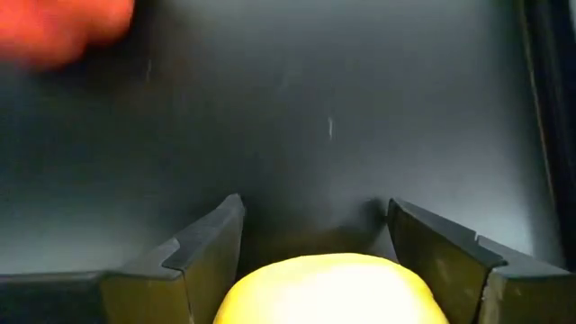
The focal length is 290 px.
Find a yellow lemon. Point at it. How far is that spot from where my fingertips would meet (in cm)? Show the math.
Where the fingertips would meet: pixel (321, 212), depth ~ 10.9 cm
Yellow lemon: pixel (328, 288), depth ~ 7.0 cm
Forward = object depth - fingertip depth = 7.0 - 10.9 = -3.9 cm
Right of the fingertips ~ -0.2 cm
Down from the fingertips ~ 1.2 cm
Distance = sqrt(forward**2 + right**2 + down**2) = sqrt((-3.9)**2 + (-0.2)**2 + 1.2**2) = 4.1 cm
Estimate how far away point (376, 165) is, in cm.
11.7
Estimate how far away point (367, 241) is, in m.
0.114
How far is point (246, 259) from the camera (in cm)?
11.1
